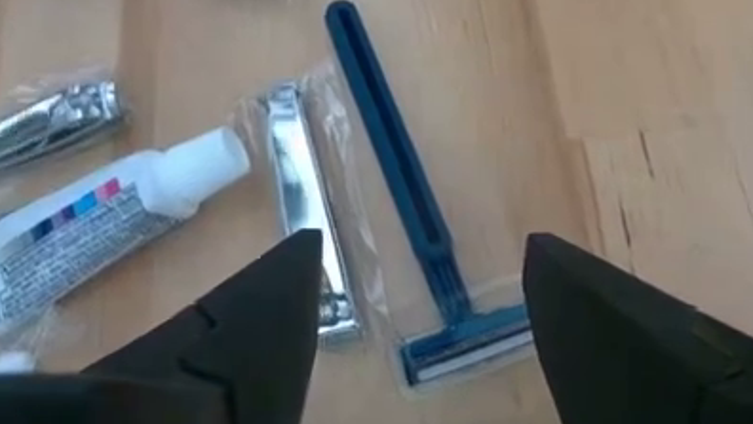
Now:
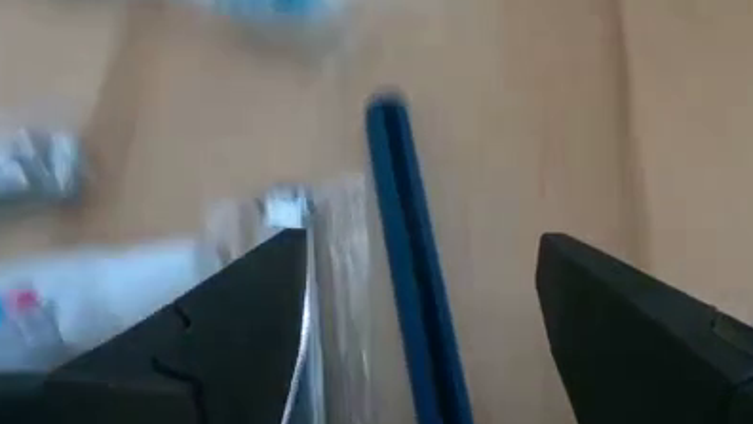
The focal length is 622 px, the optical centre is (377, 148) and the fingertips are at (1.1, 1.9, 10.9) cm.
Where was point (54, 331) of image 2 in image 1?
[140, 205]
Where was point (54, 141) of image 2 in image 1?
[98, 87]
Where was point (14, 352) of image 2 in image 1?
[114, 224]
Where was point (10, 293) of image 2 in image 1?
[100, 186]
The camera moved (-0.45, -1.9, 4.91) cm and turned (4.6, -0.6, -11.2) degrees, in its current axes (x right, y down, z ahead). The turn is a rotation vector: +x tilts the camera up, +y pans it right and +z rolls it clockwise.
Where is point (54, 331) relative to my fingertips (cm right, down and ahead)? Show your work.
Match in image 1: (140, 205)
Lens distortion: small
With the camera's turn undone = (140, 205) rotated by (-4.6, 0.6, 11.2) degrees = (134, 208)
Parallax in y = 208 - 331 = -123 px
Pixels from centre = 208 - 148 = 60 px
Depth = (focal length · move down - pixels from centre · move ahead) / parallax = (622 · (-1.9) - 60 · 4.91) / (-123) = (-1181.8 - 294.6) / (-123) = -1476.4 / (-123) = 12.0 cm
Right of the camera = (x - centre x) · depth / focal length = (54 - 377) · 12.0 / 622 = -6.2 cm
Down from the camera = (y - centre y) · depth / focal length = (331 - 148) · 12.0 / 622 = 3.5 cm
Offset = (right, down, depth) - fingertips = (-6.2, 3.5, 12.0) - (1.1, 1.9, 10.9) = (-7.3, 1.6, 1.1) cm
Would closing now pinch that exact spot? no
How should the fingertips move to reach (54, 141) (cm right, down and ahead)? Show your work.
Match in image 1: (98, 87)
Lens distortion: small
With the camera's turn undone = (98, 87) rotated by (-4.6, 0.6, 11.2) degrees = (120, 85)
Parallax in x = 120 - 54 = 66 px
Pixels from centre = 120 - 377 = -257 px
Depth = (focal length · move right - pixels from centre · move ahead) / parallax = (622 · (-0.45) - (-257) · 4.91) / 66 = (-279.9 - (-1261.87)) / 66 = 981.97 / 66 = 14.9 cm
Right of the camera = (x - centre x) · depth / focal length = (54 - 377) · 14.9 / 622 = -7.7 cm
Down from the camera = (y - centre y) · depth / focal length = (141 - 148) · 14.9 / 622 = -0.2 cm
Offset = (right, down, depth) - fingertips = (-7.7, -0.2, 14.9) - (1.1, 1.9, 10.9) = (-8.8, -2.1, 4.0) cm
Would closing now pinch that exact spot? no
